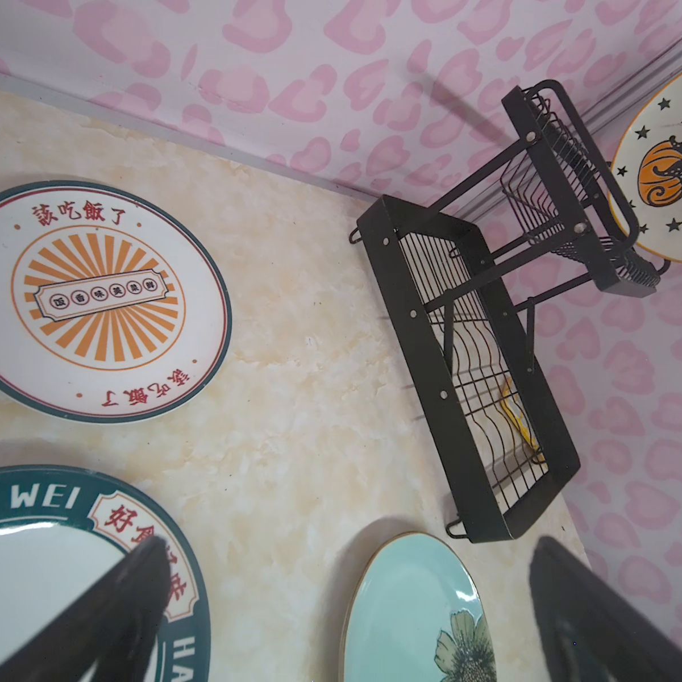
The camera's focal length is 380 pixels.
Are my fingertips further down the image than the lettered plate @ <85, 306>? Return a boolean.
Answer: True.
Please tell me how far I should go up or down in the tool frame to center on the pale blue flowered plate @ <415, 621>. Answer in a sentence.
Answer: The gripper's vertical error to the pale blue flowered plate @ <415, 621>, expressed in its own frame, is 30 cm down.
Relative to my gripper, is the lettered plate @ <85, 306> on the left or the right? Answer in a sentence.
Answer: Horizontally, the lettered plate @ <85, 306> is offset from the gripper to the left.
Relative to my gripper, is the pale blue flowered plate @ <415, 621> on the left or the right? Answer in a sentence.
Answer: Horizontally, the pale blue flowered plate @ <415, 621> is offset from the gripper to the right.
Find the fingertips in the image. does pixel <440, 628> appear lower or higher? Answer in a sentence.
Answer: In the image, pixel <440, 628> appears lower than the fingertips.
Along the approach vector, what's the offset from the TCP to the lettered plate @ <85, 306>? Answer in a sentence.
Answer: Along the tool axis, the lettered plate @ <85, 306> sits beyond the tool tip by 20 cm.
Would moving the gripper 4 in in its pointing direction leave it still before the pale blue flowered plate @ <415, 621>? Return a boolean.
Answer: True
